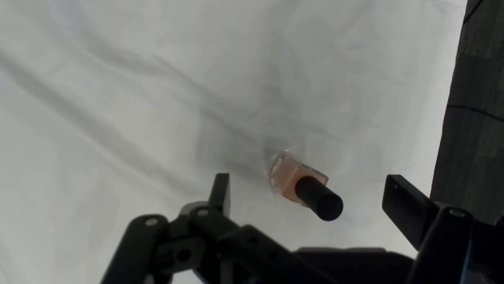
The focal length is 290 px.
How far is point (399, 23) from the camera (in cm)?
23.9
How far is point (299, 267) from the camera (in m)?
0.077
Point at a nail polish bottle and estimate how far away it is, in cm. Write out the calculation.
Pixel: (300, 182)
Edge pixels: (297, 203), (317, 170)
Size in pixels = √((317 - 297)² + (203 - 170)²) = 39 px
Actual size ≈ 2.7 cm
Depth = focal length × actual size / size in pixels = 290 × 2.7 / 39 = 20.1 cm
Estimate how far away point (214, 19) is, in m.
0.210
